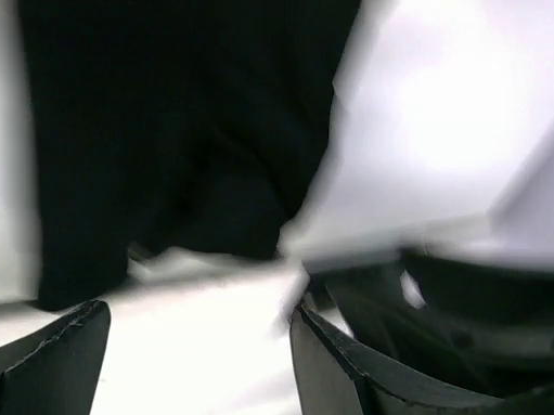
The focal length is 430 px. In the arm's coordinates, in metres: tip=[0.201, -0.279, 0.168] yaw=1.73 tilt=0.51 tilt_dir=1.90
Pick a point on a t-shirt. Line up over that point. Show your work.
T-shirt: at (182, 119)
Where the gripper would land: (78, 128)
Offset right in the image ≈ 0.063 m
Offset up in the image ≈ -0.009 m, after correcting for the viewing angle (in raw pixels, the point is above the landing spot)
Image right, in the arm's axes = (cos(yaw), sin(yaw)) = (cos(1.73), sin(1.73)) = (-0.159, 0.987)
Image up, in the arm's axes = (-sin(yaw), cos(yaw)) = (-0.987, -0.159)
Move = offset right × image right + offset up × image up = 0.063 × (-0.159, 0.987) + (-0.009) × (-0.987, -0.159) = (-0.001, 0.064) m
Goal = tip + move = (0.201, -0.279) + (-0.001, 0.064) = (0.200, -0.215) m
Length of the move = √((-0.001)² + 0.064²) = 0.064 m
Lined up already (within 0.02 m)? 0.064 ≥ 0.02, so no
